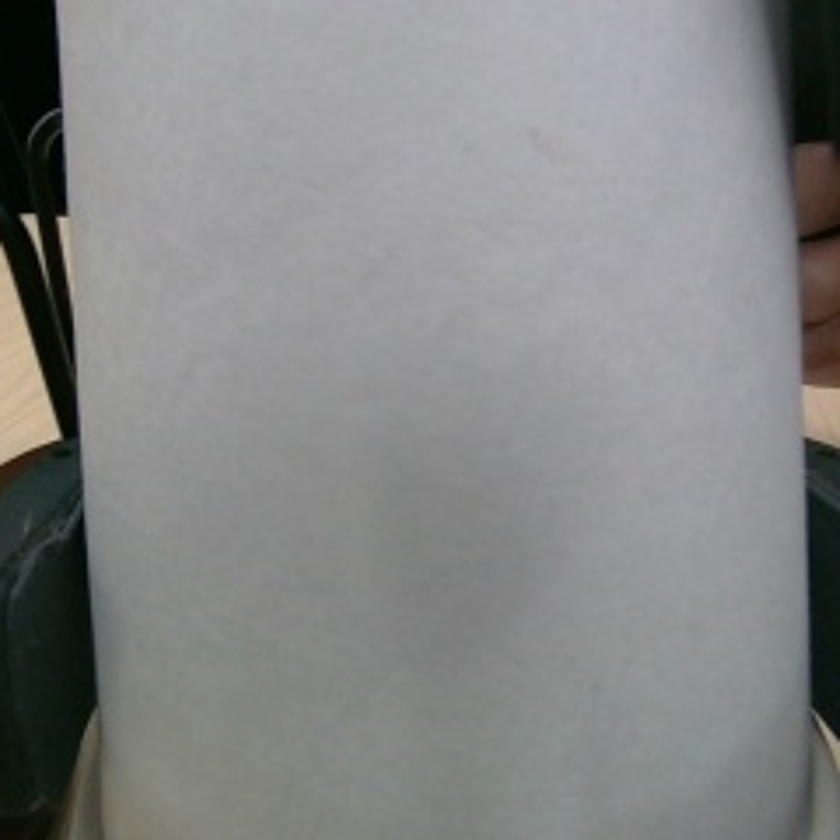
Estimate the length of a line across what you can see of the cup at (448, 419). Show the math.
True size ≈ 6.5 cm
Edge pixels: (81, 440), (801, 400)
Size in pixels = sqrt((801 - 81)^2 + (440 - 400)^2) = 721 px
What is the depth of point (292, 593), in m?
0.060
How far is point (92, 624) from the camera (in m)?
0.078
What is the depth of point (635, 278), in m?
0.056
